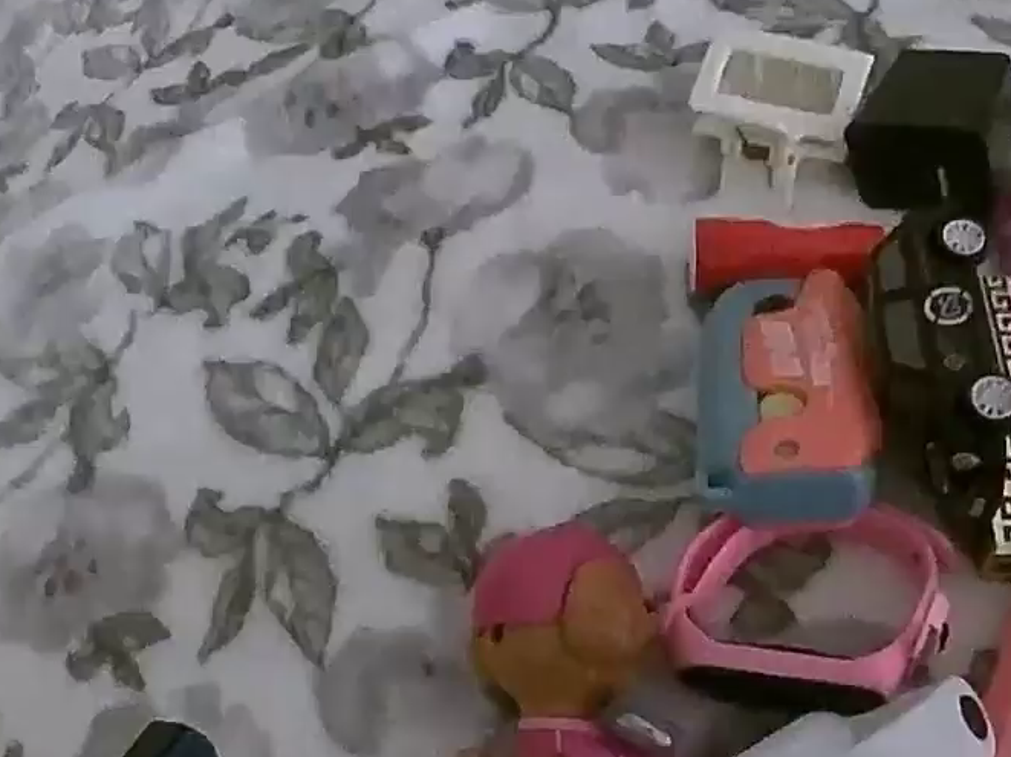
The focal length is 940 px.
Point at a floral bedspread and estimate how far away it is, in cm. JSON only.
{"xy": [221, 257], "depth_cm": 30.1}
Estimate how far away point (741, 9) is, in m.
0.315
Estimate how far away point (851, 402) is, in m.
0.202
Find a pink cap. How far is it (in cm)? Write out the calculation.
Location: (526, 575)
Endpoints: (474, 627), (591, 528)
Apparent span = √((591 − 474)² + (627 − 528)²) = 153 px
Physical span ≈ 3.2 cm
Distance from the camera = focal length × physical span / apparent span = 940 × 3.2 / 153 = 19.7 cm
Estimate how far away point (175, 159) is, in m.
0.331
